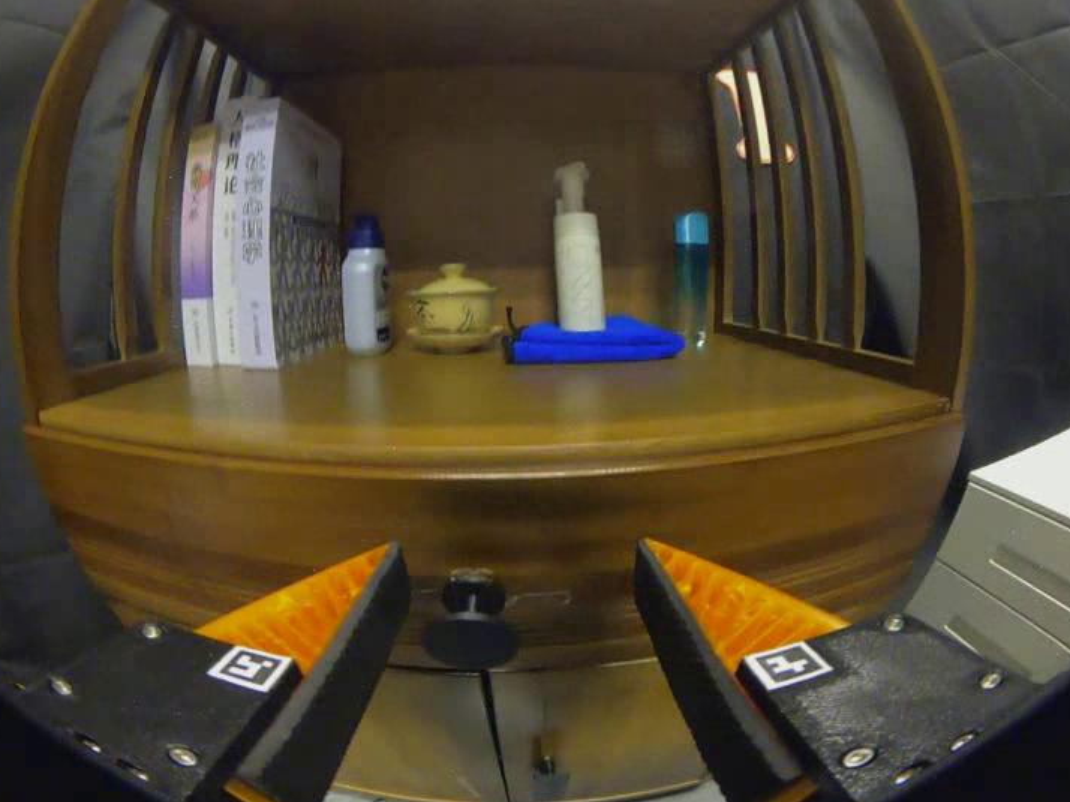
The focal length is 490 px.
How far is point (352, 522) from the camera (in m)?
0.189
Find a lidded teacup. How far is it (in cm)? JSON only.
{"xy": [451, 309], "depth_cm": 41.0}
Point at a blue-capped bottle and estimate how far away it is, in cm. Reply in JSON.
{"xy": [693, 276], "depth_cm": 44.7}
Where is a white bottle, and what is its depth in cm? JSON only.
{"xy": [364, 290], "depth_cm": 40.1}
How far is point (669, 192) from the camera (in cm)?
52.1
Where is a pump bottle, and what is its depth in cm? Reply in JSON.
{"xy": [577, 251], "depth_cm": 44.3}
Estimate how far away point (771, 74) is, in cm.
35.2
